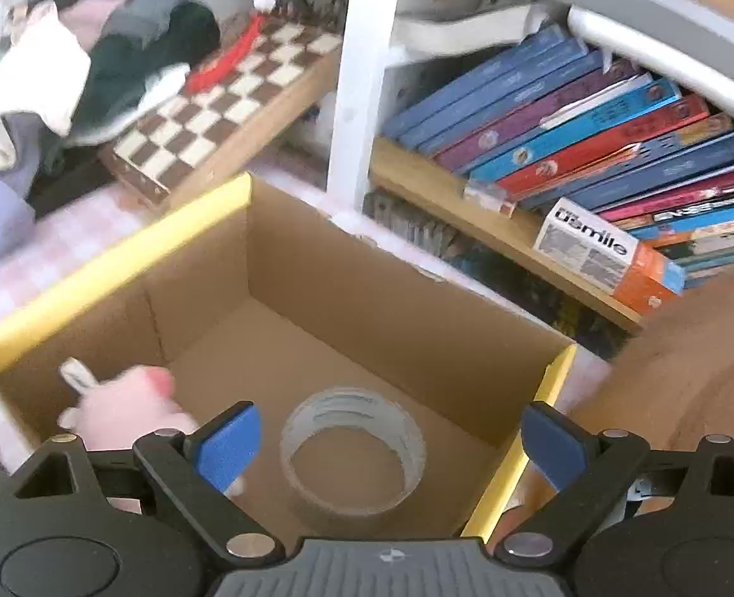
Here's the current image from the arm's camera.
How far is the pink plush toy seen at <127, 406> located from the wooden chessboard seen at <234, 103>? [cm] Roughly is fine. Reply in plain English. Going straight from the pink plush toy seen at <127, 406> to the wooden chessboard seen at <234, 103> covers 33 centimetres.
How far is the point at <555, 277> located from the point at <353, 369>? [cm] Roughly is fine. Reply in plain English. Going straight from the point at <555, 277> to the point at <353, 369> covers 20 centimetres.
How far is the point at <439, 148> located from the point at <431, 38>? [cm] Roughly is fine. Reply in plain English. Going straight from the point at <439, 148> to the point at <431, 38> covers 13 centimetres.
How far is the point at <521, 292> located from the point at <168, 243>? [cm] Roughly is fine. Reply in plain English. Going straight from the point at <521, 292> to the point at <168, 243> covers 37 centimetres.
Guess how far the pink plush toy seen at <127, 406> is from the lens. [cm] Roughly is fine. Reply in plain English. The pink plush toy seen at <127, 406> sits 21 centimetres from the camera.
